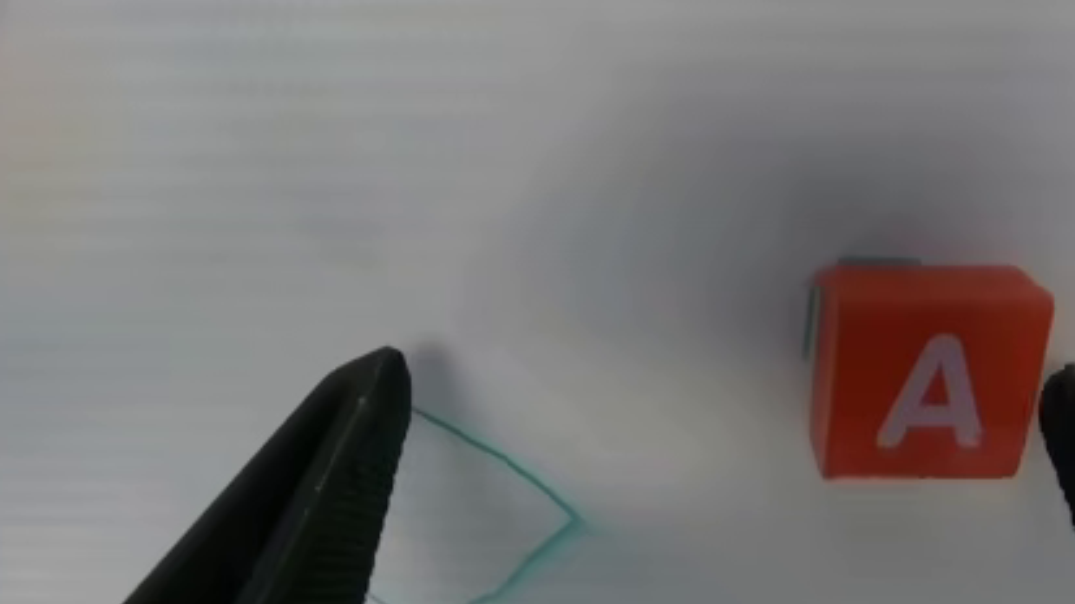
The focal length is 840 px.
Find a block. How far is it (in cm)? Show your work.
Pixel: (930, 370)
Edges: (931, 266), (931, 477)
Span in the image = 477 − 266 = 211 px
Actual span ≈ 3.1 cm
Distance from the camera = focal length × actual span / span in the image = 840 × 3.1 / 211 = 12.3 cm
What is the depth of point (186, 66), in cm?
11.5
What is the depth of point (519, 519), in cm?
14.8
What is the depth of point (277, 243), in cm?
12.7
